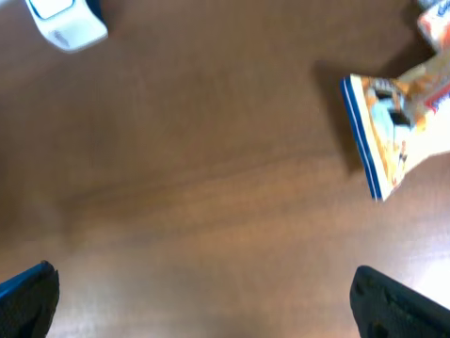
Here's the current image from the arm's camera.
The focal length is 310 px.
Where does the packet at (423, 113) sit laterally compared with the fingertips in millimeters? Answer in JSON. Count right as positive. -> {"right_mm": 213}
How far is the packet at (423, 113) from me, looking through this camera in millimeters? Answer in JSON. -> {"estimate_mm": 295}
